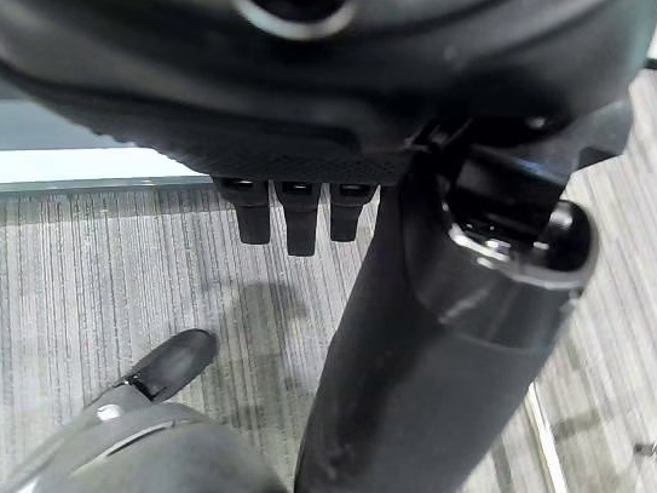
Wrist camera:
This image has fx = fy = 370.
How much distance separates the camera from pixel 23,343, in inches? A rough figure will do.
21
Tell me the distance from the camera to pixel 334,413. In inches, please. A rough figure will do.
3
Determine whether pixel 289,282 is positioned farther from the camera than pixel 638,370. Write 1 for yes and 0 for no.
0
Depth ordering question: pixel 274,344 in front of pixel 529,222 relative to the camera? Write 1 for yes and 0 for no.
0
